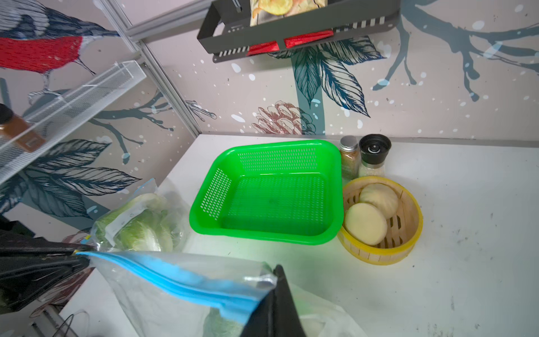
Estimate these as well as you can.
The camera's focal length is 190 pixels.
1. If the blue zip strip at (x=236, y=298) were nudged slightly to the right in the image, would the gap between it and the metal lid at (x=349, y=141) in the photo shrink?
yes
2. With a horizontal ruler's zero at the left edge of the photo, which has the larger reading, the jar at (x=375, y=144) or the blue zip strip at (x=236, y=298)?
the jar
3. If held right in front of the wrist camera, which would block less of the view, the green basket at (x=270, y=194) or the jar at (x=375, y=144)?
the jar
